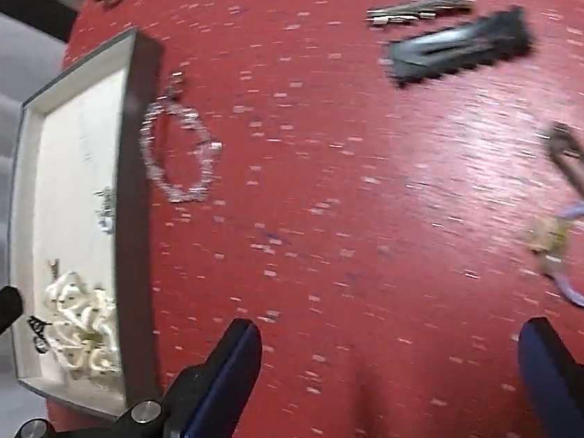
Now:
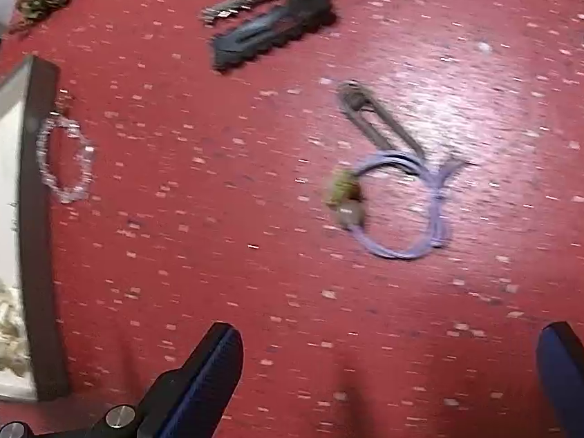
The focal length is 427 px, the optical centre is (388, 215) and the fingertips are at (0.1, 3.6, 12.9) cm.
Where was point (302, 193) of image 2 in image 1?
[497, 233]
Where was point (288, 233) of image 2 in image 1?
[481, 273]
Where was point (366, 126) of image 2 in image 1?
[568, 171]
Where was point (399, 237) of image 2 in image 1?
out of view
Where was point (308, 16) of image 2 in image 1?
[509, 42]
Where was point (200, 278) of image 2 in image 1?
[364, 310]
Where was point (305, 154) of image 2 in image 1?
[501, 191]
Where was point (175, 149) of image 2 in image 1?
[336, 162]
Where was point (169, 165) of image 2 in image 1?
[328, 179]
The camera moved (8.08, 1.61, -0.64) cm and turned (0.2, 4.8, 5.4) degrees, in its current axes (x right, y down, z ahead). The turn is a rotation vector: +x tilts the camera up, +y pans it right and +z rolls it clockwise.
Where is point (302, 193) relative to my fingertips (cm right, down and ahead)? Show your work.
In image 1: (497, 233)
Lens distortion: small
With the camera's turn undone = (497, 233) rotated by (-0.2, -4.8, -5.4) degrees = (461, 226)
Disparity in x = 461 - 302 = 159 px
Pixels from centre = 461 - 388 = 73 px
Depth = (focal length * move right - pixels from centre * move ahead) / disparity = (427 * 8.08 - 73 * (-0.64)) / 159 = (3450.16 - (-46.72)) / 159 = 3496.88 / 159 = 22.0 cm
Right of the camera = (x - centre x) * depth / focal length = (302 - 388) * 22.0 / 427 = -4.4 cm
Down from the camera = (y - centre y) * depth / focal length = (193 - 215) * 22.0 / 427 = -1.1 cm
From the fingertips = (right, down, depth) - fingertips = (-4.4, -1.1, 22.0) - (0.1, 3.6, 12.9) = (-4.5, -4.7, 9.1) cm
Between the fingers? no
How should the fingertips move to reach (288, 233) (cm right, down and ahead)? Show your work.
In image 1: (481, 273)
Lens distortion: small
With the camera's turn undone = (481, 273) rotated by (-0.2, -4.8, -5.4) degrees = (449, 266)
Disparity in x = 449 - 288 = 161 px
Pixels from centre = 449 - 388 = 61 px
Depth = (focal length * move right - pixels from centre * move ahead) / disparity = (427 * 8.08 - 61 * (-0.64)) / 161 = (3450.16 - (-39.04)) / 161 = 3489.2 / 161 = 21.7 cm
Right of the camera = (x - centre x) * depth / focal length = (288 - 388) * 21.7 / 427 = -5.1 cm
Down from the camera = (y - centre y) * depth / focal length = (233 - 215) * 21.7 / 427 = 0.9 cm
From the fingertips = (right, down, depth) - fingertips = (-5.1, 0.9, 21.7) - (0.1, 3.6, 12.9) = (-5.2, -2.7, 8.8) cm
Between the fingers? no
